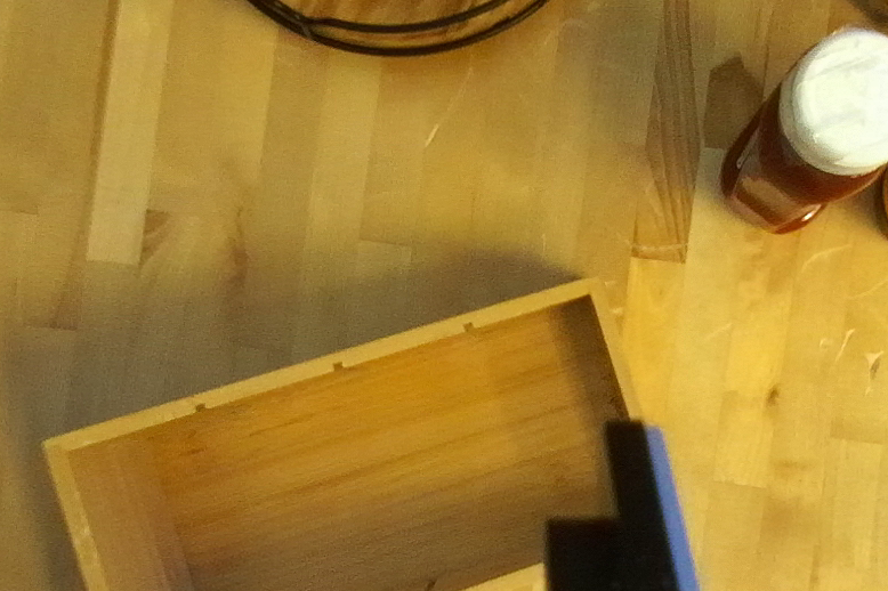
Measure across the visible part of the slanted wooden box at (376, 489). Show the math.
True size ≈ 26.4 cm
Edges: (85, 582), (631, 409)
Apparent size = √((631 - 85)² + (582 - 409)²) = 573 px
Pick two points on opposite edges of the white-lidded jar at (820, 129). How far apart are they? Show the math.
True size ≈ 5.2 cm
Edges: (778, 89), (873, 179)
Apparent size = √((873 - 778)² + (179 - 89)²) = 131 px
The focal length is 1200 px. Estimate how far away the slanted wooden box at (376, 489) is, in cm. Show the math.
Depth = focal length × true size / apparent size = 1200 × 26.4 / 573 = 55.3 cm
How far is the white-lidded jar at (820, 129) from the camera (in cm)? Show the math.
Depth = focal length × true size / apparent size = 1200 × 5.2 / 131 = 47.6 cm
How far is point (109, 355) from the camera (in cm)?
62.6
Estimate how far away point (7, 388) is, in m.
0.63
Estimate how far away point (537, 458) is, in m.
0.61
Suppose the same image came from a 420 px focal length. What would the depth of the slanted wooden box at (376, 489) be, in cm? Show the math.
Depth = focal length × true size / apparent size = 420 × 26.4 / 573 = 19.4 cm
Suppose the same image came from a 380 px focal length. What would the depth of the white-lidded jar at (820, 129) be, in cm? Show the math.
Depth = focal length × true size / apparent size = 380 × 5.2 / 131 = 15.1 cm
